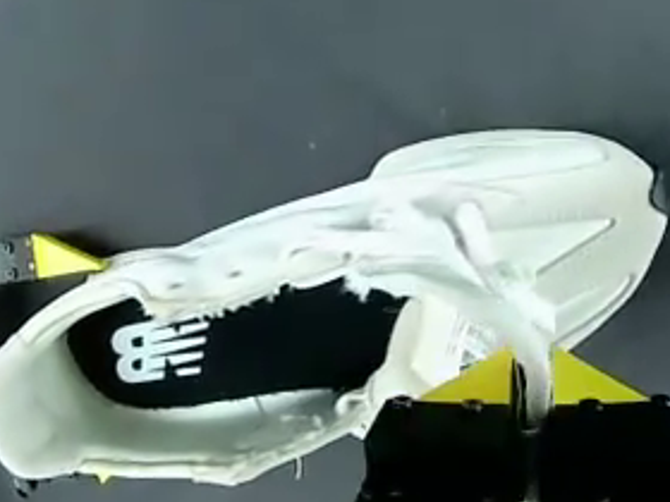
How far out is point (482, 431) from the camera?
87mm

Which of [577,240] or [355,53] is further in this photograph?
[355,53]

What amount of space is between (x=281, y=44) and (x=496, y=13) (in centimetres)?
10.6

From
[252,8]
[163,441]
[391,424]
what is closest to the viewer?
[391,424]

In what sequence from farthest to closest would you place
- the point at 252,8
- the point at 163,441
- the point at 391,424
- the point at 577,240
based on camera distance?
the point at 252,8
the point at 163,441
the point at 577,240
the point at 391,424

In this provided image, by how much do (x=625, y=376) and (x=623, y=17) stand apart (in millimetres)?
193

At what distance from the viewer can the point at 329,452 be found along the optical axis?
0.25 m

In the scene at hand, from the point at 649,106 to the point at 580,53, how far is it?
4.6cm

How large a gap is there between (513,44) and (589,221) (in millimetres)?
111

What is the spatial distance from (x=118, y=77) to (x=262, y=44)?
84 mm

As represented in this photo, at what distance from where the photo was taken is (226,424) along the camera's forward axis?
21.8 cm

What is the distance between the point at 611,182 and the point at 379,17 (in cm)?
13.6

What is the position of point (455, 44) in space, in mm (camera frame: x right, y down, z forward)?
(53, -97, 218)

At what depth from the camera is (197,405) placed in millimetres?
221

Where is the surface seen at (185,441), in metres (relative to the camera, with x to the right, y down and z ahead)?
(-0.073, 0.084, 0.209)

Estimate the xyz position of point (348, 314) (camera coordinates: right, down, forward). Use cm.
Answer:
(0.5, 2.7, 21.6)

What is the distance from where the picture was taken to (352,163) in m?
0.23

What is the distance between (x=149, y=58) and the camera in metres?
0.24

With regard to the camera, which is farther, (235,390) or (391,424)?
(235,390)

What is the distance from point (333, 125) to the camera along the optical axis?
0.23 meters

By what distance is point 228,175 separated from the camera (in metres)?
0.24

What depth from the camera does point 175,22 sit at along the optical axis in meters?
0.23

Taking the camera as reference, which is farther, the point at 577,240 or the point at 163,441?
the point at 163,441
